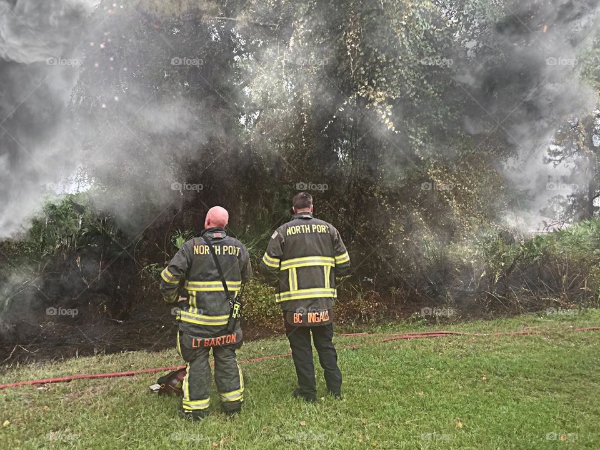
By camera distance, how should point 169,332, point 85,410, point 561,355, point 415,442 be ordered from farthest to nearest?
point 169,332 > point 561,355 > point 85,410 > point 415,442

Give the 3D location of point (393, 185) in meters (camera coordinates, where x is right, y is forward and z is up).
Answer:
(1.74, 8.20, 0.74)

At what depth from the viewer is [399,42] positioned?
7.12 meters

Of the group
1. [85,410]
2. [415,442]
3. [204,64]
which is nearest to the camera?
[415,442]

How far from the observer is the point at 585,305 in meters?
7.91

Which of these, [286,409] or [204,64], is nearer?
[286,409]

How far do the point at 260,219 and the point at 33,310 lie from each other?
3.87 metres

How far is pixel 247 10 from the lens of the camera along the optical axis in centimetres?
783

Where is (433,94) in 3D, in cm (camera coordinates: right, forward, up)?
(240, 791, 235)

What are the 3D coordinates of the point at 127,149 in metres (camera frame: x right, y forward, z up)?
(-2.98, 7.59, 1.30)

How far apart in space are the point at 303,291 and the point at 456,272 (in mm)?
5249

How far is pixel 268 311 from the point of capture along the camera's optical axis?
285 inches

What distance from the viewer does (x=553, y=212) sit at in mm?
11516

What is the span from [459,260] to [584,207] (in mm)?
5501

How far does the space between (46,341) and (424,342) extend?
5.08 m

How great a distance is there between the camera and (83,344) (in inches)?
237

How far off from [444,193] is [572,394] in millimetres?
4533

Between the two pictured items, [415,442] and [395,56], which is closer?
[415,442]

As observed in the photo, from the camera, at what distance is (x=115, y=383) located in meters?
4.43

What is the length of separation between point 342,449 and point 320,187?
5607mm

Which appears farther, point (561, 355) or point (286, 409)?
point (561, 355)

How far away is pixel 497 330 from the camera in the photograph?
653 cm

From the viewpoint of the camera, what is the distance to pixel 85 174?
765cm
